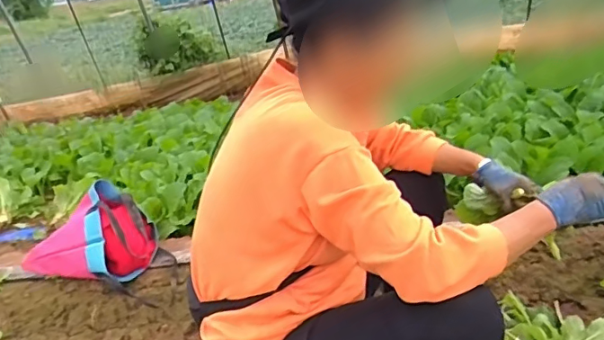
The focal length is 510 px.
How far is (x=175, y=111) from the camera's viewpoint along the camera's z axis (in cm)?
284.6

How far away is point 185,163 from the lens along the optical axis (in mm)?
2100

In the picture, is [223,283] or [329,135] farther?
[223,283]

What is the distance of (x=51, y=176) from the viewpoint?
2.482 m

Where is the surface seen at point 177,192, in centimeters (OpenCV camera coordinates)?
(-45.0, 8.3, 186.0)

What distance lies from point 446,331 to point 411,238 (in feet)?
0.460

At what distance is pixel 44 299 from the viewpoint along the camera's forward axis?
1603 millimetres

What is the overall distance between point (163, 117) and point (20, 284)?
4.310 ft

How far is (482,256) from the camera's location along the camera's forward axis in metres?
0.725

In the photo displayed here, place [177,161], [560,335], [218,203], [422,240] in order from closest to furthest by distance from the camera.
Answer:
[422,240], [218,203], [560,335], [177,161]

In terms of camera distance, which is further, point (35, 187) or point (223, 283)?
point (35, 187)

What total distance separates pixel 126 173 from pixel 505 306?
5.255 feet

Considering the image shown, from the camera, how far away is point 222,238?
857 millimetres

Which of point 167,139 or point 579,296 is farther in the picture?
point 167,139

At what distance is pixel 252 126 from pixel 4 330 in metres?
1.252

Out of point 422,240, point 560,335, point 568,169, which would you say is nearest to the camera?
point 422,240

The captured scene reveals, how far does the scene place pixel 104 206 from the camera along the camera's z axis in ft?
5.134

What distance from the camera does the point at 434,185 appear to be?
1.115 meters

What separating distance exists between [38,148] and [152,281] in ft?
4.885

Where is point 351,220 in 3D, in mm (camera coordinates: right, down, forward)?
(72, 73, 736)

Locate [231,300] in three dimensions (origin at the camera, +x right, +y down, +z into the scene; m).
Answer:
(-0.121, 0.224, 0.879)

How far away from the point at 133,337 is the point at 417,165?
0.946m

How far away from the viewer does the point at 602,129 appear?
64.18 inches
